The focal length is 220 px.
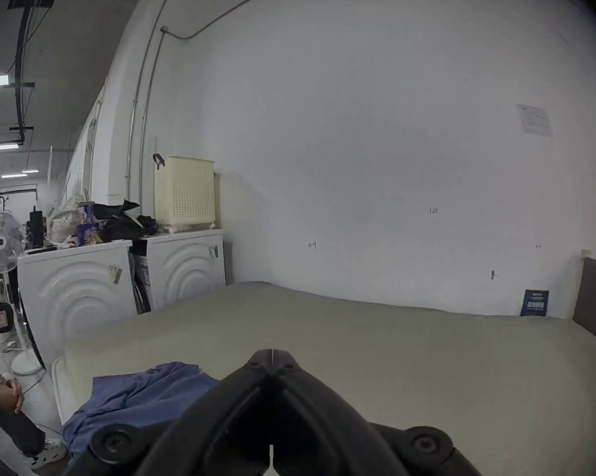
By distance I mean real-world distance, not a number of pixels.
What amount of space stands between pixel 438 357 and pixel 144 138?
2.431 metres

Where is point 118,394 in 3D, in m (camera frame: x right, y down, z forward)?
(-0.407, 0.358, 0.311)

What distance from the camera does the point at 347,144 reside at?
1.112 metres

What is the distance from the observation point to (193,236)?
1.197 meters

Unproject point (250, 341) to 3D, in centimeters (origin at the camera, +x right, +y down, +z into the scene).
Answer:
(-15.1, 34.1, 67.2)

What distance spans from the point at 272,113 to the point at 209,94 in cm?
77.4

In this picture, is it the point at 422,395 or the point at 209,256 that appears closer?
the point at 422,395

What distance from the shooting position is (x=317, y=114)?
117.3cm

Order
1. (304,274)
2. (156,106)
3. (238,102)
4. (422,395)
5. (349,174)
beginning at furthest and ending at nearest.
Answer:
1. (156,106)
2. (238,102)
3. (304,274)
4. (349,174)
5. (422,395)

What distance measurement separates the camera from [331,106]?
112.8 centimetres

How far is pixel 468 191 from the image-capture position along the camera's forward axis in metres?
0.847

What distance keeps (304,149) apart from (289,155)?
0.107m

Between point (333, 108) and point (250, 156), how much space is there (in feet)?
2.035

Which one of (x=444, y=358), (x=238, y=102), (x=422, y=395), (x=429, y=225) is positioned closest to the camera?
(x=422, y=395)

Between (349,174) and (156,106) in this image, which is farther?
(156,106)

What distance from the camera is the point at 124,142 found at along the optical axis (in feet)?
4.633

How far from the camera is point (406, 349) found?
607 millimetres

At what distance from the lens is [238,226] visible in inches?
59.83

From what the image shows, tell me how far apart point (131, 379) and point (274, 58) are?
6.163ft

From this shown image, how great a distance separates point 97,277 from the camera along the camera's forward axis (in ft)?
2.265

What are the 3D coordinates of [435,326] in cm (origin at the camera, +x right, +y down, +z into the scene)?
(56.0, 34.0, 74.5)

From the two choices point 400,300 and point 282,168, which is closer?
point 400,300

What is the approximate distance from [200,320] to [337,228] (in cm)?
80.4
